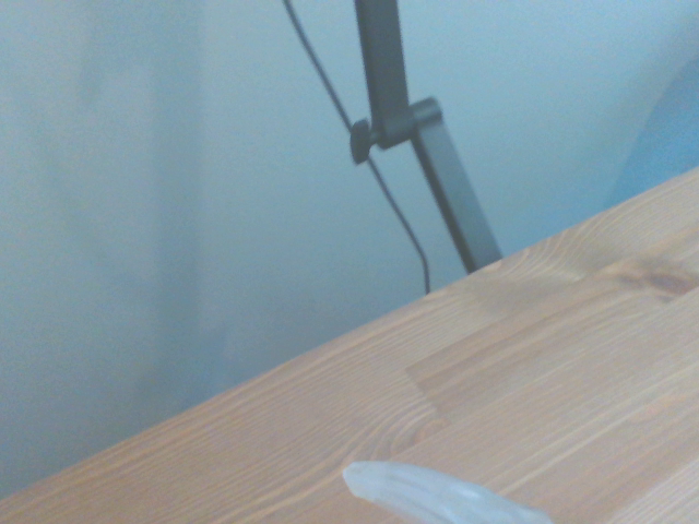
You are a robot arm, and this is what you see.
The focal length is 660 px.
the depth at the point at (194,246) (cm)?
about 66.5 centimetres

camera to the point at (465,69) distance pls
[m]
about 0.706 metres

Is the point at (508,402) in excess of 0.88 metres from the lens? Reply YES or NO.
NO

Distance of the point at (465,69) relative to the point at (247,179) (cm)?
about 26.3 centimetres

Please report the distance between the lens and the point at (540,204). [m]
about 0.916 metres

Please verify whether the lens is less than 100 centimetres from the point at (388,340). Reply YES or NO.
YES

